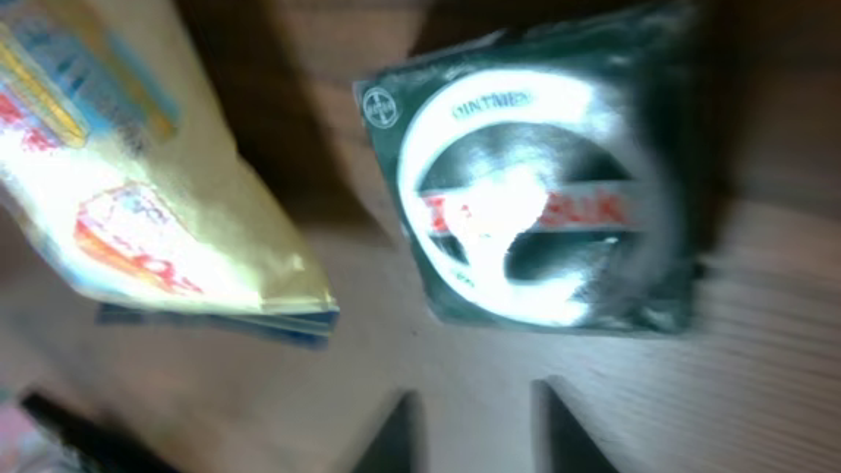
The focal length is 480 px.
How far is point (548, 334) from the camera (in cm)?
14.7
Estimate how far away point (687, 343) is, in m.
0.13
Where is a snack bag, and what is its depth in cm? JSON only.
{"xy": [148, 213], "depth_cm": 12.0}
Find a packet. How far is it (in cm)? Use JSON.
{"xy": [529, 125], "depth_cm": 8.8}
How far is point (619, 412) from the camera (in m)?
0.15
